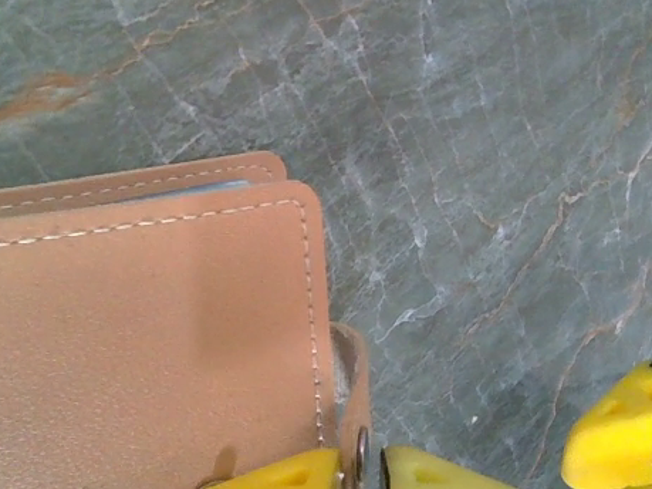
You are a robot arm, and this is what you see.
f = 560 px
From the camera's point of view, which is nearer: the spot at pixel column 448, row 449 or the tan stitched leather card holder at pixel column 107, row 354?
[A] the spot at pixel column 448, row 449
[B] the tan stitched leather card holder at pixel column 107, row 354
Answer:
B
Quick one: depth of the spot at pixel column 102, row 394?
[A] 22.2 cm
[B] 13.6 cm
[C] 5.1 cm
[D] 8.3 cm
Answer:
D
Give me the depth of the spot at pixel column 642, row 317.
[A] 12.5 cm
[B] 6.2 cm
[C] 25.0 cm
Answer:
C
